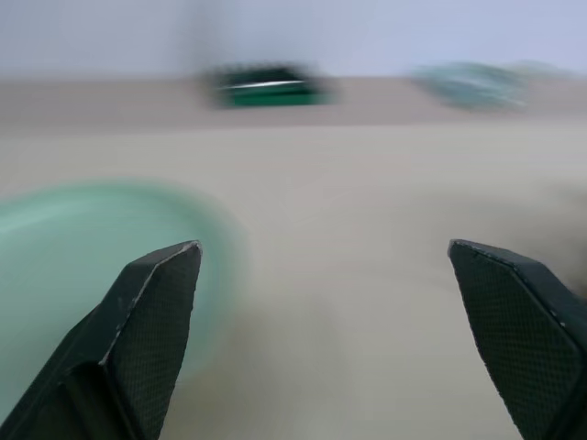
Q: How far is pixel (559,323) from me, looking through this camera, in cm?
A: 6 centimetres
Q: distance from pixel (163,267) to pixel (533,364), in cm?
A: 7 centimetres
Q: Find out if pixel (163,267) is farther than 17 centimetres from the camera
Return a boolean.
A: false
Q: Which of pixel (555,313) and pixel (489,313) is the camera farther from?
A: pixel (489,313)
Q: depth from camera for pixel (533,364)
Use cm.
A: 7 centimetres
Q: how far between pixel (559,323) and pixel (489,313)
Use cm.
A: 2 centimetres
